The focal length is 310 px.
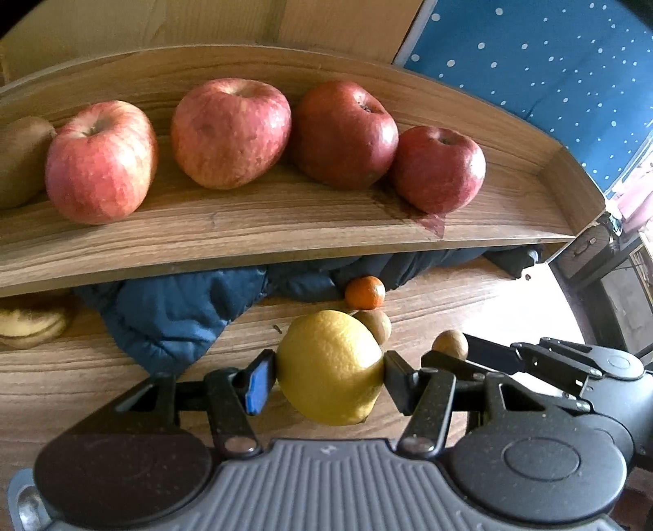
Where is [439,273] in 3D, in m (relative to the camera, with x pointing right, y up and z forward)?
(0.106, 0.009, 0.279)

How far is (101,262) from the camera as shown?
0.120m

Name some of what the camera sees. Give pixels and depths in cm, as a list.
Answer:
- shelf (285, 228): 16.3 cm

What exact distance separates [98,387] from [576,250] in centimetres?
241.4

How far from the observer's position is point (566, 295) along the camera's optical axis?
5.456ft

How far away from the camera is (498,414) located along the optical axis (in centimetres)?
6.3

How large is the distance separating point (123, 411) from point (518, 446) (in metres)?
0.097

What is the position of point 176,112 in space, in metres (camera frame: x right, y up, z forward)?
(-0.078, 0.087, 0.122)

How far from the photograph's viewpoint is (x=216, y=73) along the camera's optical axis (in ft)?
0.469

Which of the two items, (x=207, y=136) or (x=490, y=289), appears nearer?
(x=207, y=136)

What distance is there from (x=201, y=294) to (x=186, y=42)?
0.157 meters

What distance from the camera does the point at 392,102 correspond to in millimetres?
200

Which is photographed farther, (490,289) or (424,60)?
(490,289)

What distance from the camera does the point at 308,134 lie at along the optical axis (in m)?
0.156

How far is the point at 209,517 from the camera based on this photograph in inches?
1.41

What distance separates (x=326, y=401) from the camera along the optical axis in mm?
133

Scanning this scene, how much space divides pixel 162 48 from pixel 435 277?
0.935 ft

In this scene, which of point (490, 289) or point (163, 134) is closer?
point (163, 134)
